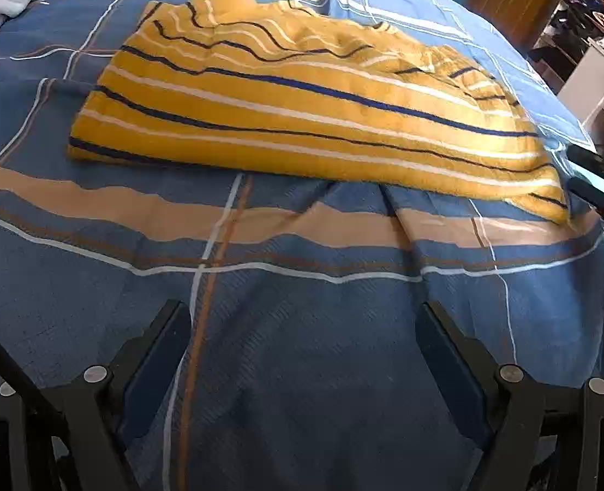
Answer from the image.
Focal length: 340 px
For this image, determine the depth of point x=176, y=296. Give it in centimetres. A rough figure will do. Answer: Somewhere near 15 cm.
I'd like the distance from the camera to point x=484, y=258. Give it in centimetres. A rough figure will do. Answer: The depth is 21 cm.
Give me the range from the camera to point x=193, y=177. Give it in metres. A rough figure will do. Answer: Approximately 0.19 m.
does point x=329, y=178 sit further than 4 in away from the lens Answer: yep
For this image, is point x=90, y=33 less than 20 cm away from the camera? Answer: nope
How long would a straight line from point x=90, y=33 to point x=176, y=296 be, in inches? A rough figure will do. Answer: Estimated: 12 in.
